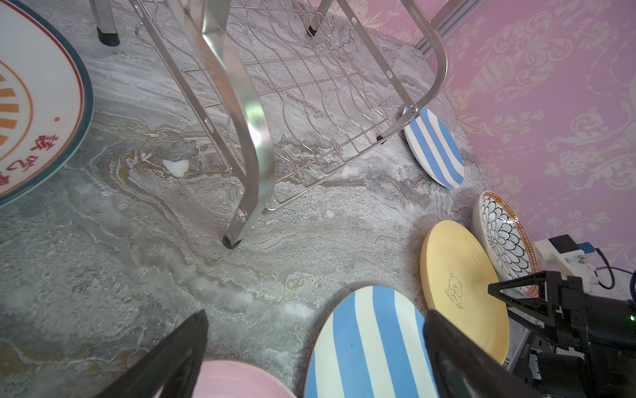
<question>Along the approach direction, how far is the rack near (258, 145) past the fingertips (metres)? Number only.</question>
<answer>0.043</answer>
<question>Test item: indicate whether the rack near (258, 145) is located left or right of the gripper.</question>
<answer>left</answer>
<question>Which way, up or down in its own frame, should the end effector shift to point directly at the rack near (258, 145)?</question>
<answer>up</answer>
